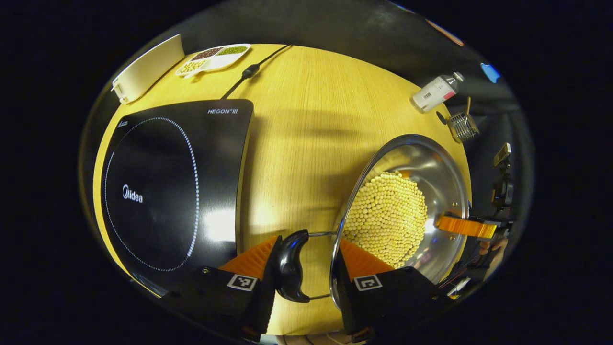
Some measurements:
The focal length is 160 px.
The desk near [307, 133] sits 0.196 m from the camera.
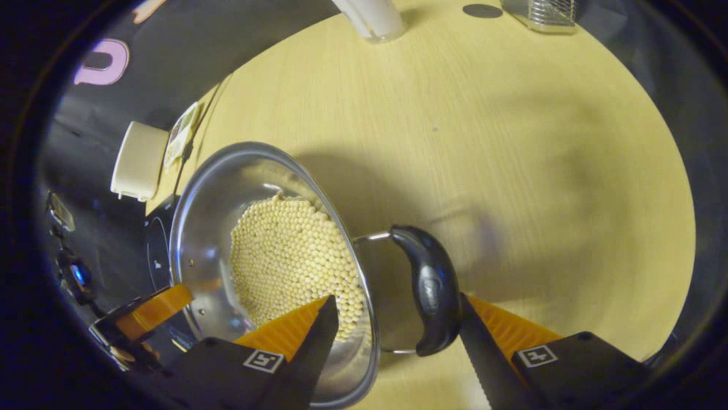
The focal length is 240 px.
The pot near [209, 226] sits 0.247 m from the camera.
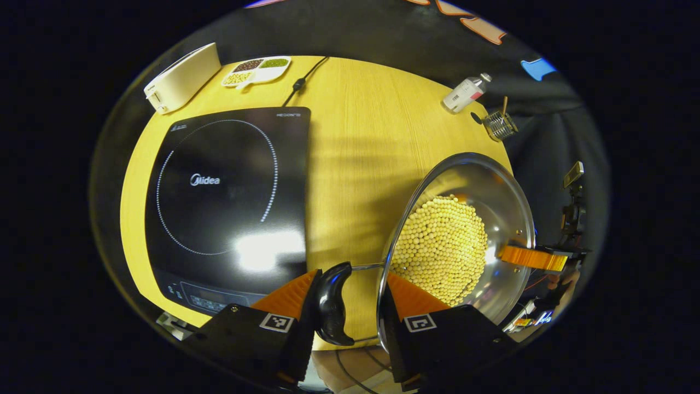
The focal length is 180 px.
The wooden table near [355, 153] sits 0.278 m from the camera.
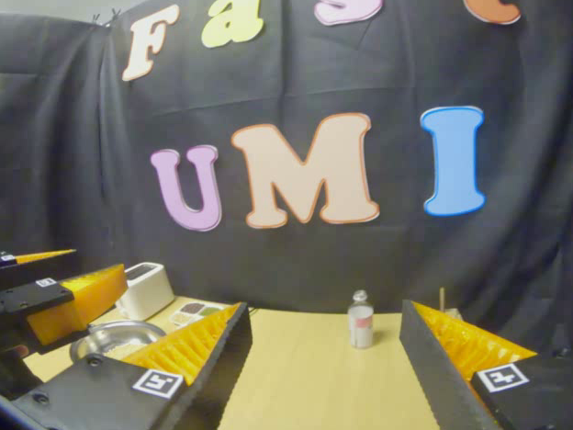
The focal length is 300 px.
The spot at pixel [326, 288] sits 0.830 m from the camera.
